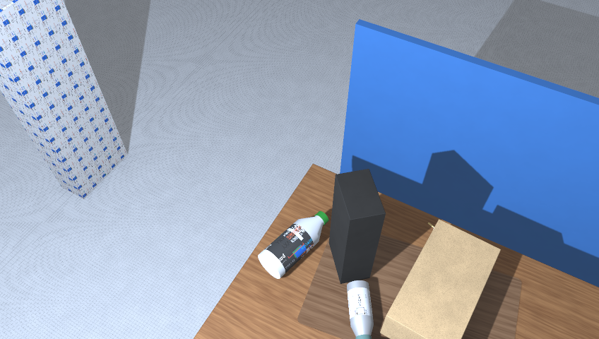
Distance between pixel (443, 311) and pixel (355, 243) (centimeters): 20
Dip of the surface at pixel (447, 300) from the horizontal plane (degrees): 0
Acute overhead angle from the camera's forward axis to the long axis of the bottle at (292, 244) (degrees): 44
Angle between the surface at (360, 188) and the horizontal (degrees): 0
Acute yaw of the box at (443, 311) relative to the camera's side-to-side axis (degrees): 58
